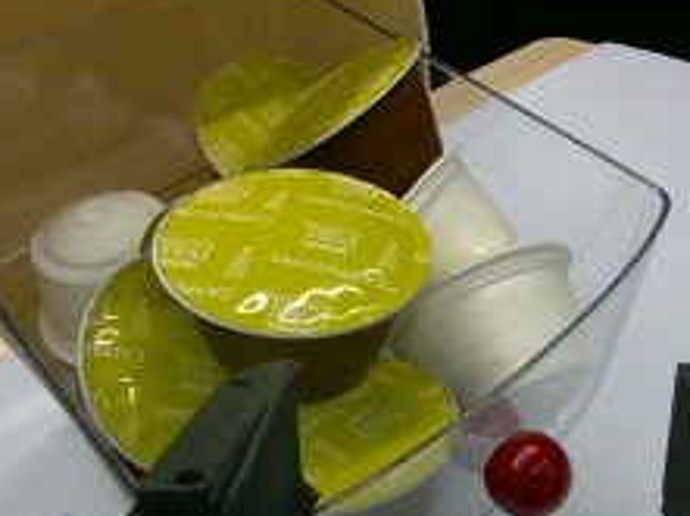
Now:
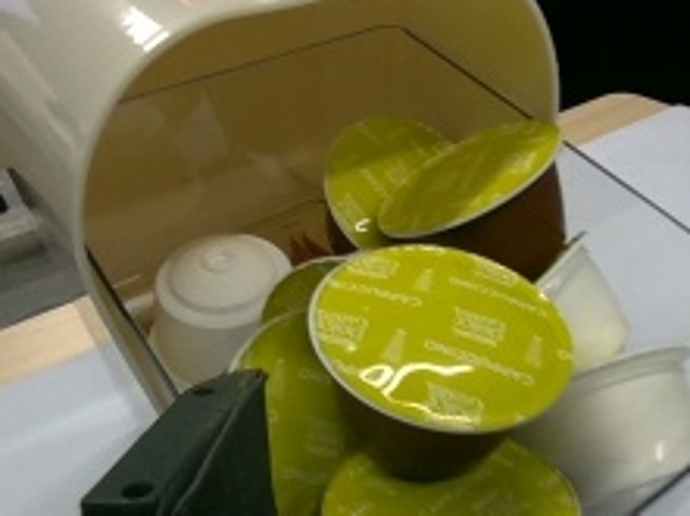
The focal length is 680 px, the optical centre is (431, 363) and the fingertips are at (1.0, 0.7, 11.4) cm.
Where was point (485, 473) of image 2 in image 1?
[364, 391]
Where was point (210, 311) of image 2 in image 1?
[86, 266]
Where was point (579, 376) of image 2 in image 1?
[449, 281]
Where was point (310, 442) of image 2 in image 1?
[184, 379]
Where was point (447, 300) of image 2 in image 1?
[299, 217]
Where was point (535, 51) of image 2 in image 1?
out of view
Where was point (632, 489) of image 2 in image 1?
[513, 389]
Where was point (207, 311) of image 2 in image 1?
[82, 267]
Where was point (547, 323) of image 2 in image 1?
[405, 230]
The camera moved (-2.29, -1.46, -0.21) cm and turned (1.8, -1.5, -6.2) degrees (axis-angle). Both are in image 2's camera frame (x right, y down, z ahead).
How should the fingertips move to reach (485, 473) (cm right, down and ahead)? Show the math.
Same point in image 1: (364, 391)
Lens distortion: small
Corrected for the turn = (364, 391) rotated by (-1.8, 1.5, 6.2) degrees = (378, 406)
Shift in x = 378 - 485 = -107 px
Pixels from centre = 378 - 431 = -53 px
Depth = (focal length * move right - pixels from centre * move ahead) / shift = (680 * (-2.29) - (-53) * (-0.21)) / (-107) = (-1557.2 - 11.13) / (-107) = -1568.33 / (-107) = 14.7 cm
Right of the camera = (x - centre x) * depth / focal length = (485 - 431) * 14.7 / 680 = 1.2 cm
Down from the camera = (y - centre y) * depth / focal length = (473 - 363) * 14.7 / 680 = 2.4 cm
Offset = (right, down, depth) - fingertips = (1.2, 2.4, 14.7) - (1.0, 0.7, 11.4) = (0.2, 1.7, 3.3) cm
Between the fingers? no
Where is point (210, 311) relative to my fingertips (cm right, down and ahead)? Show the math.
Same point in image 1: (86, 266)
Lens distortion: small
Corrected for the turn = (86, 266) rotated by (-1.8, 1.5, 6.2) degrees = (121, 254)
Shift in x = 121 - 210 = -89 px
Pixels from centre = 121 - 431 = -310 px
Depth = (focal length * move right - pixels from centre * move ahead) / shift = (680 * (-2.29) - (-310) * (-0.21)) / (-89) = (-1557.2 - 65.1) / (-89) = -1622.3 / (-89) = 18.2 cm
Right of the camera = (x - centre x) * depth / focal length = (210 - 431) * 18.2 / 680 = -5.9 cm
Down from the camera = (y - centre y) * depth / focal length = (311 - 363) * 18.2 / 680 = -1.4 cm
Offset = (right, down, depth) - fingertips = (-5.9, -1.4, 18.2) - (1.0, 0.7, 11.4) = (-6.9, -2.1, 6.8) cm
Between the fingers? no
